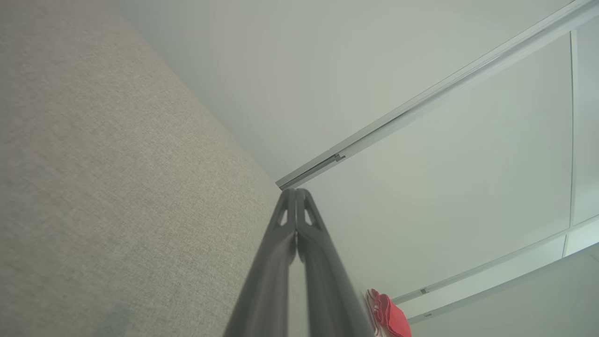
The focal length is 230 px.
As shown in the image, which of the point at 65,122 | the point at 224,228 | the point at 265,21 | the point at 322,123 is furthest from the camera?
the point at 322,123

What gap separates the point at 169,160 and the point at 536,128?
1088mm

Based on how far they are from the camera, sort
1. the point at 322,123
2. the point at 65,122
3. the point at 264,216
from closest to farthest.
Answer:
the point at 65,122
the point at 264,216
the point at 322,123

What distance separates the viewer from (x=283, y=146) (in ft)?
2.44

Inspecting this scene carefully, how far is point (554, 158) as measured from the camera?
2.655ft

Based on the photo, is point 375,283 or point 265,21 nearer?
point 265,21

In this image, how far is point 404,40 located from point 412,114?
22.2 cm

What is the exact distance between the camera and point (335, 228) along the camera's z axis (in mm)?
968

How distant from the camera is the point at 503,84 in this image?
67.1cm

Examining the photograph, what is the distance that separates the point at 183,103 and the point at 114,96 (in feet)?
0.37

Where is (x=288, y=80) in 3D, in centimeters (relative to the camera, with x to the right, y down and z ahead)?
(-3.6, -28.4, 63.2)

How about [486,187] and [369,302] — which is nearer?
[369,302]

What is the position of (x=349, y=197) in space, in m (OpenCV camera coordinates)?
(0.189, 0.059, 0.885)

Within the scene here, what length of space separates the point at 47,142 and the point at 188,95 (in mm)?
237

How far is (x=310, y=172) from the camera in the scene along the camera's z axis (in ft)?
2.70

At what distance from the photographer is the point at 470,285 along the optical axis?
1122 mm

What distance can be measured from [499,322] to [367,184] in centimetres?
88.5

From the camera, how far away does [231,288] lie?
0.714 ft

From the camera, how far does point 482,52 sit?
62.0 centimetres

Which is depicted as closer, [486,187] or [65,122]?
[65,122]

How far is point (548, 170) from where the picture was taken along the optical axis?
837mm

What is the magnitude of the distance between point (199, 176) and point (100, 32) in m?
0.20

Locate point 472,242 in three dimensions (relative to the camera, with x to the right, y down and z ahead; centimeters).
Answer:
(79.3, 27.7, 103.4)
